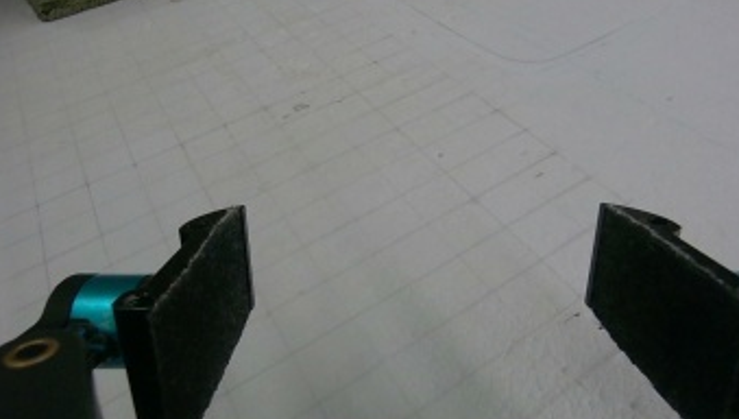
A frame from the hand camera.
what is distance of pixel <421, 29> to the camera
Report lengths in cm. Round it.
30 cm
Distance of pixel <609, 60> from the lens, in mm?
260 mm
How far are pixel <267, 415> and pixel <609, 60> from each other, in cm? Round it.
25 cm
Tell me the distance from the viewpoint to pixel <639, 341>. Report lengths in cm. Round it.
9 cm
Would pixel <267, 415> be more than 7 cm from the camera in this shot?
yes
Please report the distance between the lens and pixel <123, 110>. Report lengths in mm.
273 mm
